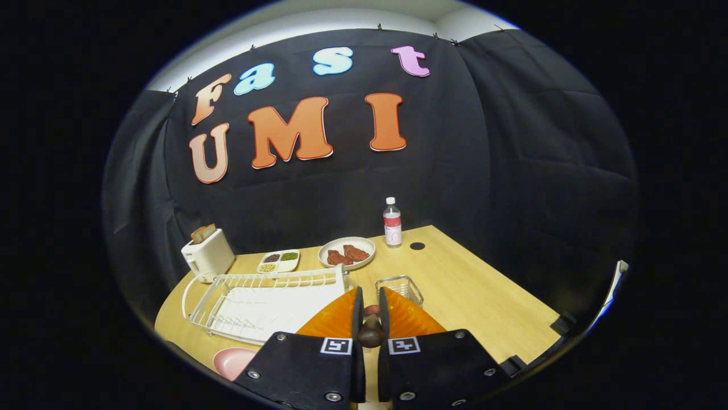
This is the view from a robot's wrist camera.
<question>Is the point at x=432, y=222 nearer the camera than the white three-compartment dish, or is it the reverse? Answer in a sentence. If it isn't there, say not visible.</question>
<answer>Between the point at x=432, y=222 and the white three-compartment dish, the one closer to the camera is the white three-compartment dish.</answer>
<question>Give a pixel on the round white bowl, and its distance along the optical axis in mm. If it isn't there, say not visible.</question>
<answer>x=347, y=252, 617 mm</answer>
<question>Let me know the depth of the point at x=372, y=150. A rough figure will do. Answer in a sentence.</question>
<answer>In camera coordinates, the point at x=372, y=150 has a depth of 704 mm.</answer>
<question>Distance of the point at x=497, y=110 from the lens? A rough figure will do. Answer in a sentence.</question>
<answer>In this image, the depth of the point at x=497, y=110 is roughly 542 mm.</answer>
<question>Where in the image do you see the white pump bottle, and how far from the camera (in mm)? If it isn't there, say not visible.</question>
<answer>not visible</answer>
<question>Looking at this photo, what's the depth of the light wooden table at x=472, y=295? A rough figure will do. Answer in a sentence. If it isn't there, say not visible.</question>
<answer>Looking through the camera, the light wooden table at x=472, y=295 is about 334 mm away.</answer>
